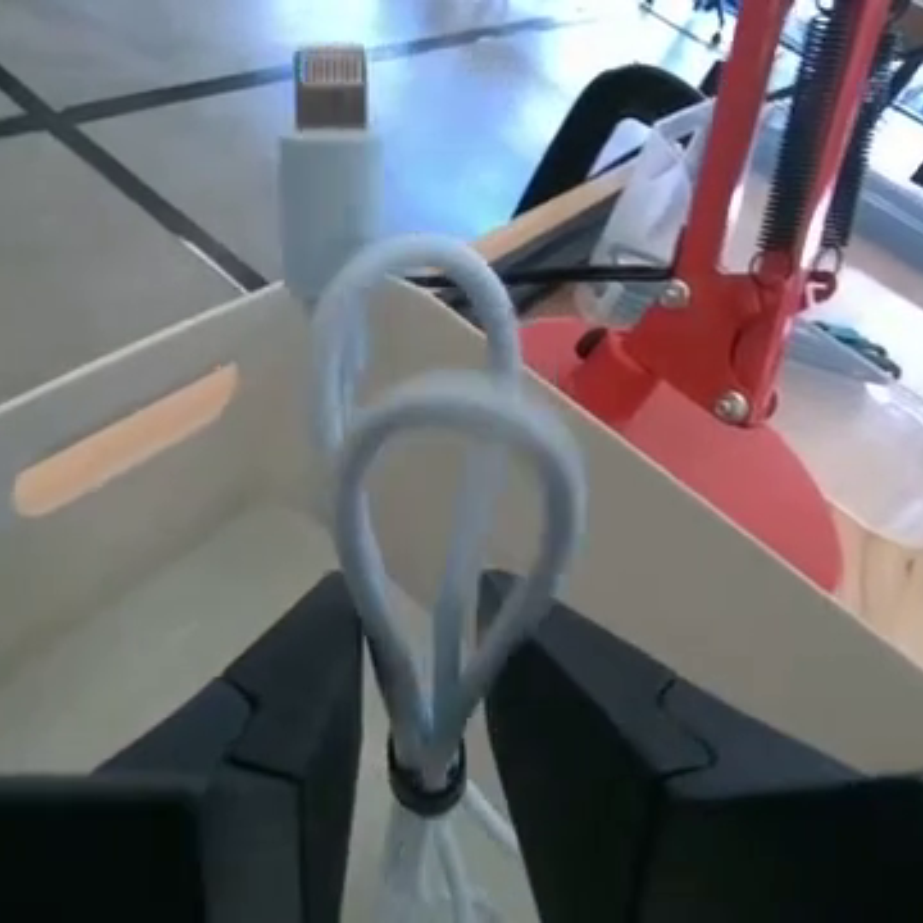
The arm's lateral step to align the jaws with the white bin at (55, 585) is 7.9 cm left.
Projected onto the approach axis, the distance from the fingertips to the white bin at (55, 585) comes to 7.5 cm.
